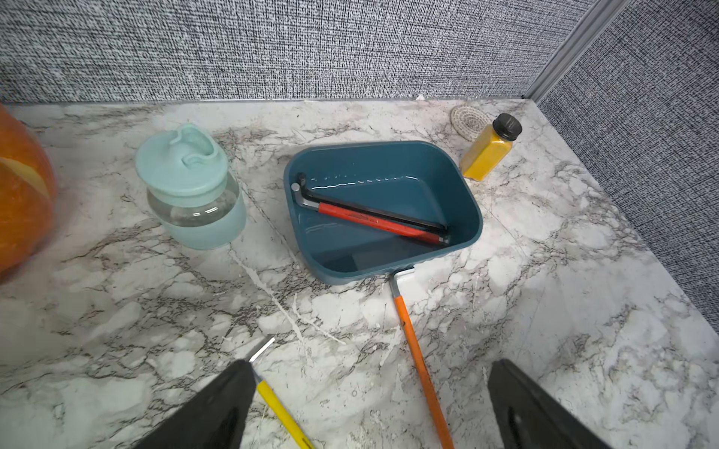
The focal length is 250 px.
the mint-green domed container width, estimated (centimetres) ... 7.5
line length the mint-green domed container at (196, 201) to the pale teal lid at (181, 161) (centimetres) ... 3.3
